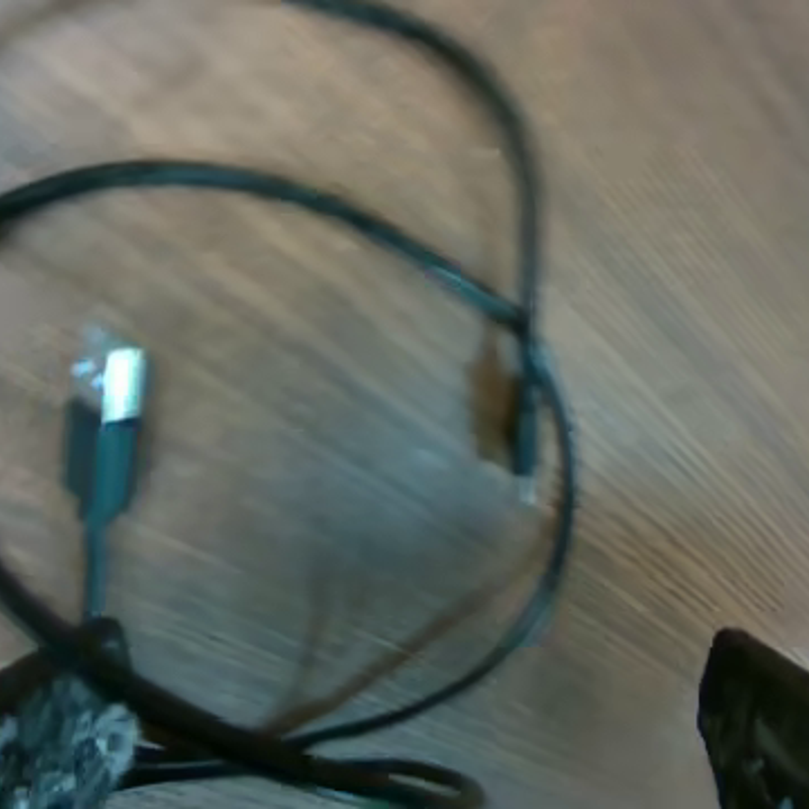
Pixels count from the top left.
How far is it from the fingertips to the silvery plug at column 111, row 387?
About 7.2 centimetres
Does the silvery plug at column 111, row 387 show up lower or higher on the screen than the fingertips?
Higher
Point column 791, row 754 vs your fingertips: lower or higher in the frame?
Lower
